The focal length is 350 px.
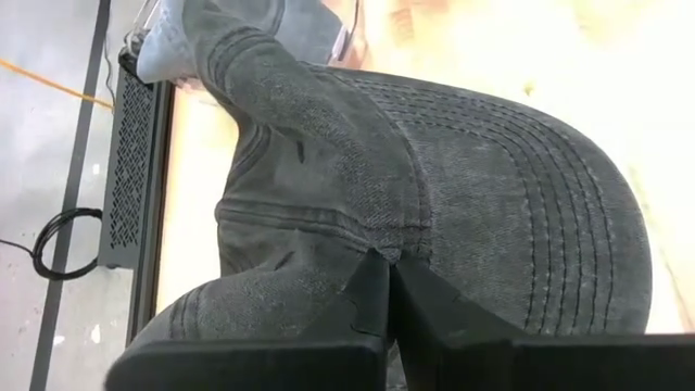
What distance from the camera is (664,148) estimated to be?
1.240ft

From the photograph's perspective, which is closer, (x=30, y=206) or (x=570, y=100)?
(x=570, y=100)

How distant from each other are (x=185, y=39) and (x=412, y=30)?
395 mm

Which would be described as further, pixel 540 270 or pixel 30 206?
pixel 30 206

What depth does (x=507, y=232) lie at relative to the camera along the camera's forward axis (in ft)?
0.434

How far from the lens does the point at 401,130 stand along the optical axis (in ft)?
0.450

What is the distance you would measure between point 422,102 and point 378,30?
1.302ft

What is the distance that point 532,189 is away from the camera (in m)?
0.137

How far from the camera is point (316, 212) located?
128 mm

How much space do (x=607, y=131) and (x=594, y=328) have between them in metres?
0.359

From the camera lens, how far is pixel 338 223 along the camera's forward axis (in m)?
0.124

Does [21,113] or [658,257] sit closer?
[658,257]

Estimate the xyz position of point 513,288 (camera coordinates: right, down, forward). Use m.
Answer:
(0.060, 0.033, 0.128)

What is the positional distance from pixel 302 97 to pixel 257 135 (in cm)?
2.7

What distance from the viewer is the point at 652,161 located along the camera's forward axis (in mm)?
376

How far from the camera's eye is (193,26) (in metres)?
0.157

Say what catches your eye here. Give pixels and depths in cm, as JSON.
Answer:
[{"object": "stitched brim", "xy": [543, 218], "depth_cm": 13.4}]

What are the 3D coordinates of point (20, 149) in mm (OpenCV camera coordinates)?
(-1627, -243, 1714)
